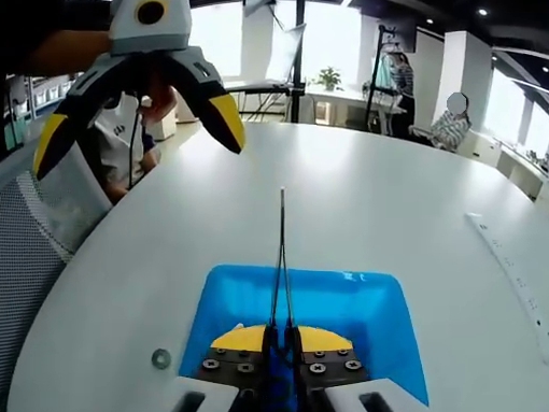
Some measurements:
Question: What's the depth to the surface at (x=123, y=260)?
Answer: Maybe 0.198 metres.

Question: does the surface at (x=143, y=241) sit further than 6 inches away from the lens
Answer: Yes

